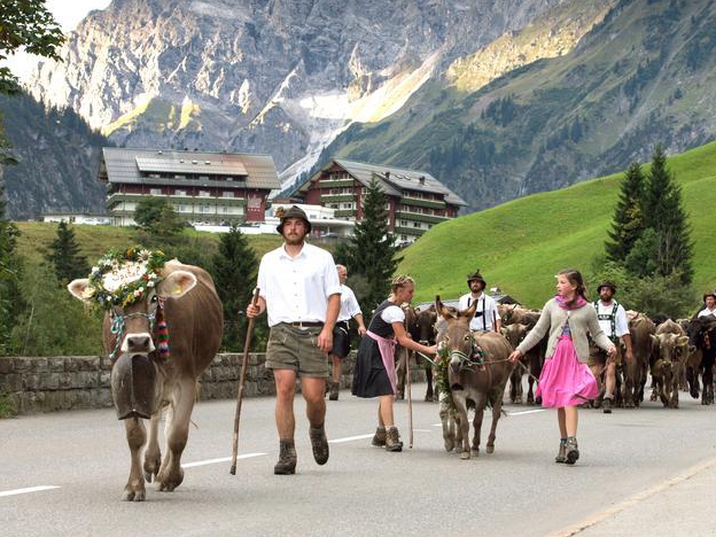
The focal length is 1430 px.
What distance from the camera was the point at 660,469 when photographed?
14.4 m

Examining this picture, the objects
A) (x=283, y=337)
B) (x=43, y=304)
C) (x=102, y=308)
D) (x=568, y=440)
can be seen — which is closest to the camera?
(x=102, y=308)

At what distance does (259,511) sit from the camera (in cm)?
1007

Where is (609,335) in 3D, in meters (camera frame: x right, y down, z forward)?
(4.36, 1.16, 24.70)

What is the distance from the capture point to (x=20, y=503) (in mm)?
10273

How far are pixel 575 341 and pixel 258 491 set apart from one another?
450 cm

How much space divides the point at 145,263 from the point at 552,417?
13.2m

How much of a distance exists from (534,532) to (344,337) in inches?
181

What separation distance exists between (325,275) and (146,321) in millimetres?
2409

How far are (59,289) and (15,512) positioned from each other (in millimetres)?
68448

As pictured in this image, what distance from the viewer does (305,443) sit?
16255 millimetres

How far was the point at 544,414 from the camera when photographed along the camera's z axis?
2314 centimetres

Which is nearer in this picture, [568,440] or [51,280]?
[568,440]

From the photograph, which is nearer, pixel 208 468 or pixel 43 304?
pixel 208 468

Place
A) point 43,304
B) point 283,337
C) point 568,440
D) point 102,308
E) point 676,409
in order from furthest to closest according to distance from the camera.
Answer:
point 43,304
point 676,409
point 568,440
point 283,337
point 102,308

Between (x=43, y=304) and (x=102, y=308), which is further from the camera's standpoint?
(x=43, y=304)

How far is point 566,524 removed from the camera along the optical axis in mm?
9993

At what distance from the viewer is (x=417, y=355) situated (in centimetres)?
3252

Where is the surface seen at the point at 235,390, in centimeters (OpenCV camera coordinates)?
(-220, 220, 2585)

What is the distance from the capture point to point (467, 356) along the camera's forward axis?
14664 mm

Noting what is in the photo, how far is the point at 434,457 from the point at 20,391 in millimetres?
7766

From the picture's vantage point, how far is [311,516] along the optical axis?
9860mm

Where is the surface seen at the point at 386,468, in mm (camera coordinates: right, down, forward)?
(266, 1886, 13518)
